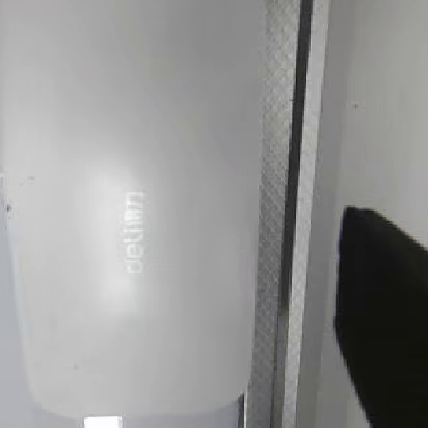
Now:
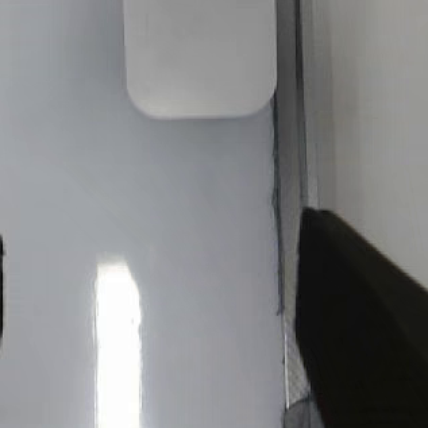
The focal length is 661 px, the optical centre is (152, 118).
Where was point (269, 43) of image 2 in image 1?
[242, 342]
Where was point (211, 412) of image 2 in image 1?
out of view
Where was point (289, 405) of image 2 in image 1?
out of view
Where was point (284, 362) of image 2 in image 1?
out of view
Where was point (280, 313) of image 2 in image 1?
out of view
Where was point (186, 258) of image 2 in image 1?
out of view
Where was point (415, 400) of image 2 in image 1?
on the gripper
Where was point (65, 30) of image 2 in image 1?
out of view
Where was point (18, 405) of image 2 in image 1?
out of view
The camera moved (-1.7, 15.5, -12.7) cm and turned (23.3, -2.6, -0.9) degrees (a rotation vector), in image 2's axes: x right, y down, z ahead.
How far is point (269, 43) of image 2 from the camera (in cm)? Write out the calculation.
Same point in image 1: (242, 342)
Lens distortion: small
Corrected for the turn = (242, 342) rotated by (-23.3, 2.6, 0.9) degrees = (296, 720)
Shift in y = 720 − 43 = 677 px
Pixels from centre = 720 − 118 = 602 px
Depth = (focal length × move down − pixels from centre × move ahead) / shift = (661 × 15.5 − 602 × (-12.7)) / 677 = (10245.5 − (-7645.4)) / 677 = 17890.9 / 677 = 26.4 cm
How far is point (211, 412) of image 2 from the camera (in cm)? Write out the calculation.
Same point in image 1: out of view, so can't triangulate
Depth by eye ≈ 28.3 cm
